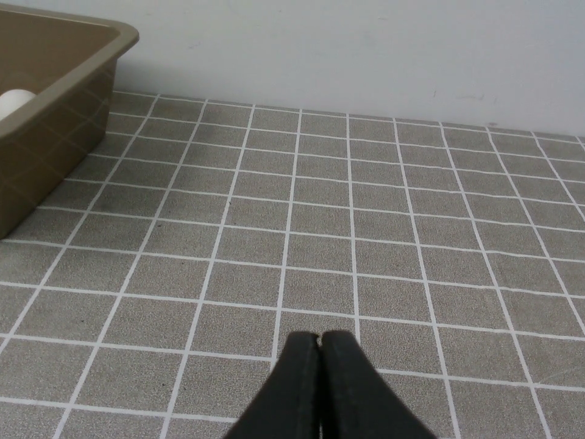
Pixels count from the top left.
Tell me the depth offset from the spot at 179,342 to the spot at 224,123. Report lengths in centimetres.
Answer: roughly 22.5 cm
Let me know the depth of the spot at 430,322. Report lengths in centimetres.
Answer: roughly 33.9 cm
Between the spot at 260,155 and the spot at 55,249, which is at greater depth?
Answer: the spot at 260,155
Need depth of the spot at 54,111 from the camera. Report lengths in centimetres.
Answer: roughly 36.3 cm
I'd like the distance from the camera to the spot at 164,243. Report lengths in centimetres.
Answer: roughly 37.9 cm
